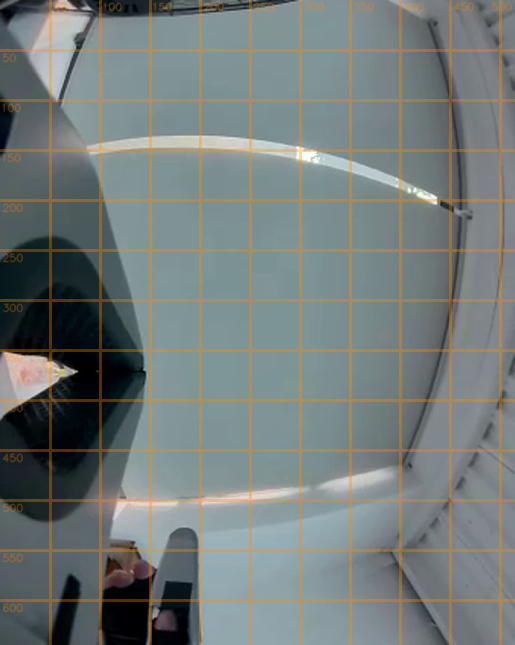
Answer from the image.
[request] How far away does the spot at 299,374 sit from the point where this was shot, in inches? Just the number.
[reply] 44.7
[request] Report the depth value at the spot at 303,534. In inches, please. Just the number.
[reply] 43.8
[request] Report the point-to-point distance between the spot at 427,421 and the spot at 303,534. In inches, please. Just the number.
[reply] 47.6
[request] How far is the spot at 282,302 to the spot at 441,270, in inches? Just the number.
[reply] 40.3
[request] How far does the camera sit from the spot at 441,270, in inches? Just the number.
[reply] 47.1
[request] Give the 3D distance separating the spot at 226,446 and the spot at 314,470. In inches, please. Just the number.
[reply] 25.4
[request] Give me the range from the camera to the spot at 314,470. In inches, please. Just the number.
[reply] 50.6
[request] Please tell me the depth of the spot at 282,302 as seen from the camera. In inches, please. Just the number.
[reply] 41.8
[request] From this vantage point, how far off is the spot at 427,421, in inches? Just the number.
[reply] 53.7
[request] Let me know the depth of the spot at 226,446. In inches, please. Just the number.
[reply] 44.7
